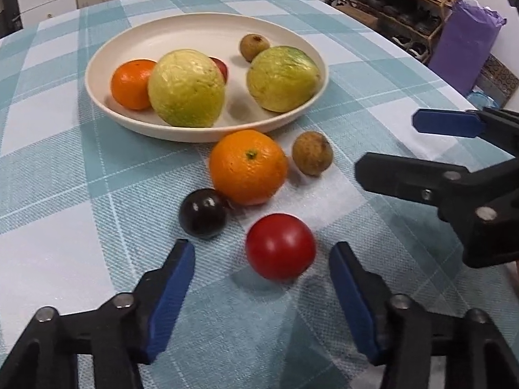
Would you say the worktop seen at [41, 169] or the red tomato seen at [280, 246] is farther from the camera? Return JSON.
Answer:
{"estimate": "worktop"}
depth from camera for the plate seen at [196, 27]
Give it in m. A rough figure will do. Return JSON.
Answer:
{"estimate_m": 0.31}
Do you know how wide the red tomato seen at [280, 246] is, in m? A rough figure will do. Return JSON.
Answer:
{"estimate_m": 0.04}
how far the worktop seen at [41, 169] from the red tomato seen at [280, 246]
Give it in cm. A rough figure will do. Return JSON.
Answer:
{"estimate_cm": 19}
